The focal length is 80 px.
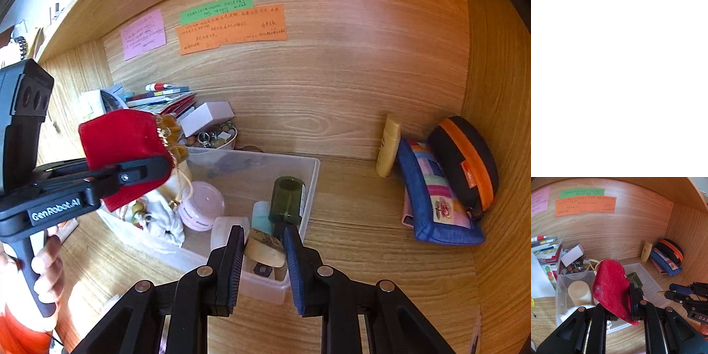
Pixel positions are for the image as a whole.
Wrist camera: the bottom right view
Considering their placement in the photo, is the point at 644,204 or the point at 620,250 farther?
the point at 620,250

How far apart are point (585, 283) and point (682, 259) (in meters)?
0.413

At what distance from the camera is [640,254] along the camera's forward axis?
0.435 metres

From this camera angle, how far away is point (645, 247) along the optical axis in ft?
1.226

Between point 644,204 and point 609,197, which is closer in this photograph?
point 609,197

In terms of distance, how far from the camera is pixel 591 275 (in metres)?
0.222

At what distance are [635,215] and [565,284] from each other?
0.349 metres

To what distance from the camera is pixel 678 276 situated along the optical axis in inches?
13.82

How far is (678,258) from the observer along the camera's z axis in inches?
12.26

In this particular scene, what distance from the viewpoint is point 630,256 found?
0.422 metres

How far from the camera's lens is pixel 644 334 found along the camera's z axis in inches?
6.13

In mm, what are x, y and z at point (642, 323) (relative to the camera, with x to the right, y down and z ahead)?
(61, 159, 184)

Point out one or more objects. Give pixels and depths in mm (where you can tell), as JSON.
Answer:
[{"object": "cream candle", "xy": [579, 292], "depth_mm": 163}, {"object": "red velvet pouch", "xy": [611, 287]}]

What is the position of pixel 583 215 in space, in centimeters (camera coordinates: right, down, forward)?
(-12.1, -16.3, 22.1)

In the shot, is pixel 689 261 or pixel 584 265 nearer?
pixel 584 265

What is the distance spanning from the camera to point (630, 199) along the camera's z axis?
0.237m

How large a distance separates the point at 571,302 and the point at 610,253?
0.250 metres

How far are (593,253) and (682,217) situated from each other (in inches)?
18.05
